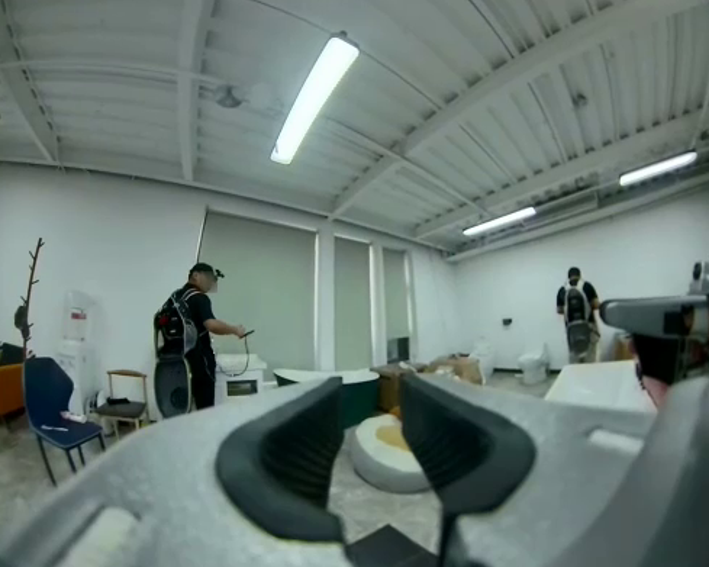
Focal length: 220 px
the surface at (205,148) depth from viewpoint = 70 in
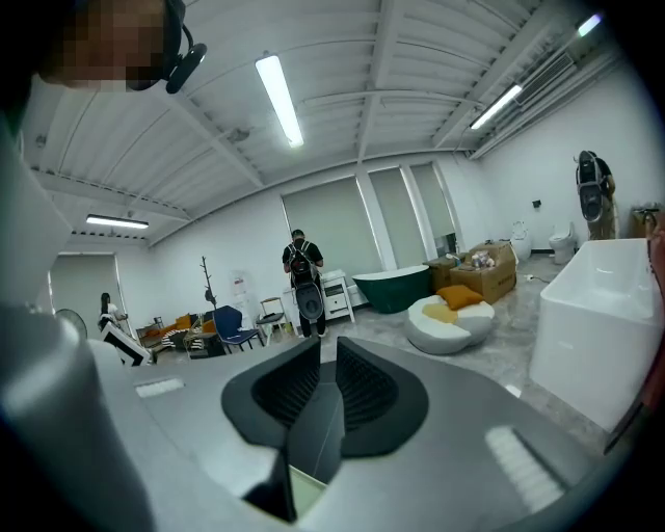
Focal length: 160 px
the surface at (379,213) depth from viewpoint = 111 in
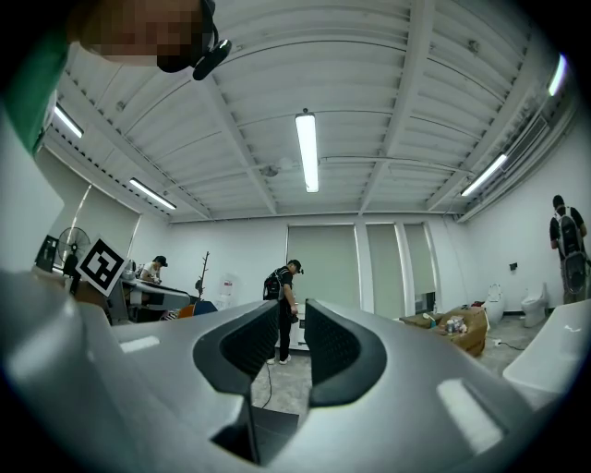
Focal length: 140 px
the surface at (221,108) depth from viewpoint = 42 in
